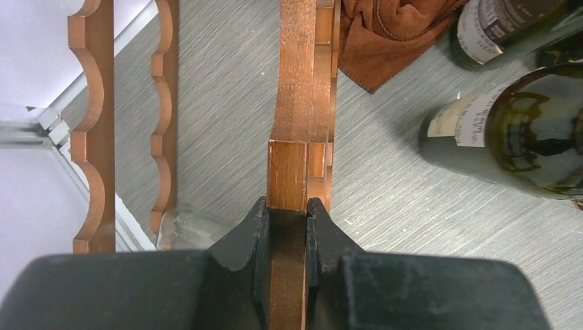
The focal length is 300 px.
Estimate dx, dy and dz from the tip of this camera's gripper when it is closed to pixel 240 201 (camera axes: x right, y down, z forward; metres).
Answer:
(-0.064, 0.027, 0.243)

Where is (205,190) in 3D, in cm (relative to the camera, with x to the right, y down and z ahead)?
(-11.5, 3.2, 40.0)

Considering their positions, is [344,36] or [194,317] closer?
[194,317]

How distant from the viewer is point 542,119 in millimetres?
145

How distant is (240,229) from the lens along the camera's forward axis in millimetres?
99

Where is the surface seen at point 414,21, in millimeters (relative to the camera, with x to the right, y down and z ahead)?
(130, -153, 311)

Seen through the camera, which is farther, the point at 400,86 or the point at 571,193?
the point at 400,86

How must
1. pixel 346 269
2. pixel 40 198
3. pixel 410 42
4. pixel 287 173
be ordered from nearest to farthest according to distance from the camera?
1. pixel 346 269
2. pixel 287 173
3. pixel 410 42
4. pixel 40 198

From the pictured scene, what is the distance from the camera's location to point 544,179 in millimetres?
154

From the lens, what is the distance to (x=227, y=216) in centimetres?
39.8

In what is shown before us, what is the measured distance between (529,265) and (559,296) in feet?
0.152

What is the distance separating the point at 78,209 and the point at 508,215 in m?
0.585

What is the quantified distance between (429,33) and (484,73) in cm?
8.0

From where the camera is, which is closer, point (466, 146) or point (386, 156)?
point (466, 146)

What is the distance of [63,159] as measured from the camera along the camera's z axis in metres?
0.460

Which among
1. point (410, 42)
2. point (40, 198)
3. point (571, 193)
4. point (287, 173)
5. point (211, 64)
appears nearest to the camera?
point (287, 173)

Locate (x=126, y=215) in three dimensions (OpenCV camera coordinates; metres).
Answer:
(-0.238, 0.070, 0.427)

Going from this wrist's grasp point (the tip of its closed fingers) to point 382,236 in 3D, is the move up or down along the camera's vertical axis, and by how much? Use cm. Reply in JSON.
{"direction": "down", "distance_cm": 6.8}

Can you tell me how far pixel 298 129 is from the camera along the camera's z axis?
0.111 m

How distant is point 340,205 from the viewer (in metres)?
0.370

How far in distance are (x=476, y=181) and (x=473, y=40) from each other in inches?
6.11

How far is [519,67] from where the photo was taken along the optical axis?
12.66 inches

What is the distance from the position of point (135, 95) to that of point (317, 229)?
401 mm

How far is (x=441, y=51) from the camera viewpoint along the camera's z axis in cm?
33.4

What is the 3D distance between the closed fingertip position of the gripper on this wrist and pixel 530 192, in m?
0.141

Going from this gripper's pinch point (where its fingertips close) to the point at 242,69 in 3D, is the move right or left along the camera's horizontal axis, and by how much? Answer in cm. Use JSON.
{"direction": "left", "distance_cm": 6.0}

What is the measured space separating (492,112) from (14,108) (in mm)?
565
